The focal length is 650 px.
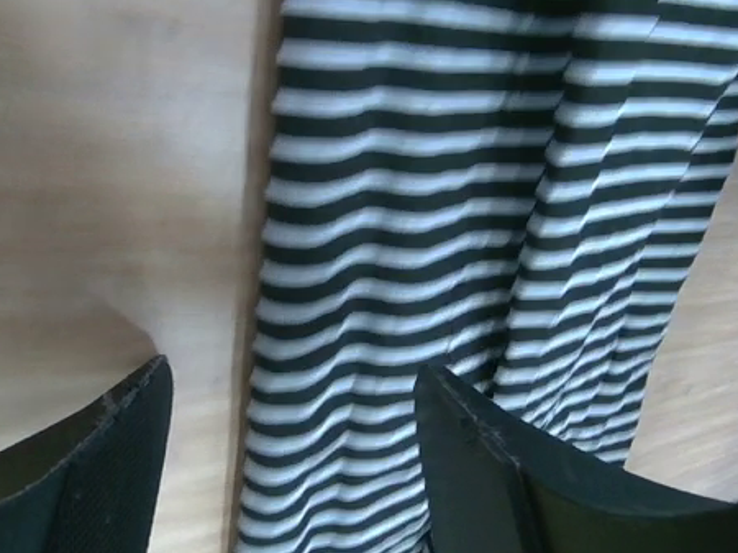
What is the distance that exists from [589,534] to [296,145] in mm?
100

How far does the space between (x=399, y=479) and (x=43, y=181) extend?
0.138 m

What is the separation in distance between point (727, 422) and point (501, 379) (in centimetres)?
24.9

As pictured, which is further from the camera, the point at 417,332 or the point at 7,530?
the point at 417,332

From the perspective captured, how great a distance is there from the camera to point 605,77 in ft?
0.535

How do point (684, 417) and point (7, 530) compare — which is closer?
point (7, 530)

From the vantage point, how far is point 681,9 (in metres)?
0.182

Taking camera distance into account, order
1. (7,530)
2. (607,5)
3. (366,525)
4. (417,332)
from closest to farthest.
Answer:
(7,530) < (607,5) < (417,332) < (366,525)

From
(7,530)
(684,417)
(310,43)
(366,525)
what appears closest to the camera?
(7,530)

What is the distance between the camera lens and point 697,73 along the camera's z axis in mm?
197

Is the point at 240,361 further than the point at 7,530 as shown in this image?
Yes

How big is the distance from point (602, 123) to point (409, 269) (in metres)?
0.061

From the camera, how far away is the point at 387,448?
0.635 feet

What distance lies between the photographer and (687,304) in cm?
29.3

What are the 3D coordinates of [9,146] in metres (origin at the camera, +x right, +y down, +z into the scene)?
(-0.065, -0.024, 0.111)

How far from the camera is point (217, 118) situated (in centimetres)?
13.3

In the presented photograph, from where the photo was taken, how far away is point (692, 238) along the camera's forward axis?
24.7 cm

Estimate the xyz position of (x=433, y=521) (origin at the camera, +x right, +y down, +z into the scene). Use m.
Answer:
(0.013, 0.049, 0.128)

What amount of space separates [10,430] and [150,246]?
5.0cm

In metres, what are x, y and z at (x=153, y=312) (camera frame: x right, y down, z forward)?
(-0.049, 0.008, 0.141)

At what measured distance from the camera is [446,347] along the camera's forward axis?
189 mm

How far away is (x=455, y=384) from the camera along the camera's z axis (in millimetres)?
124

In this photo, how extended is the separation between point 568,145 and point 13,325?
138 mm
